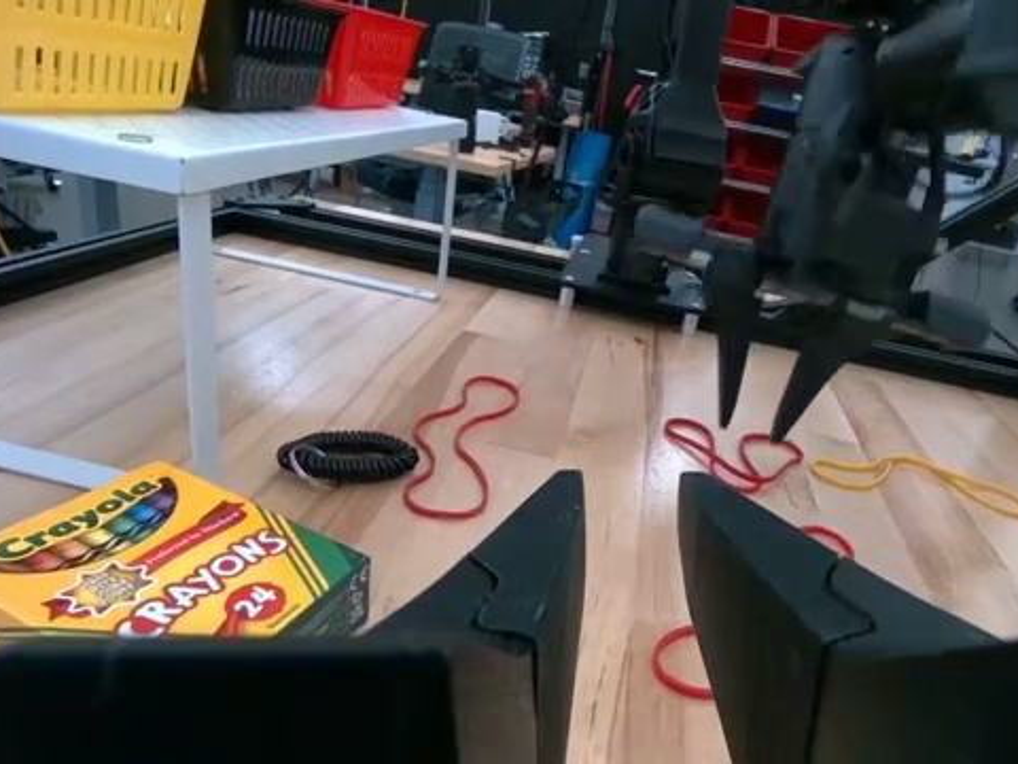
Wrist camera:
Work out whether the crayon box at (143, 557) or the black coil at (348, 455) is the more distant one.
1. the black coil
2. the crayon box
1. the black coil

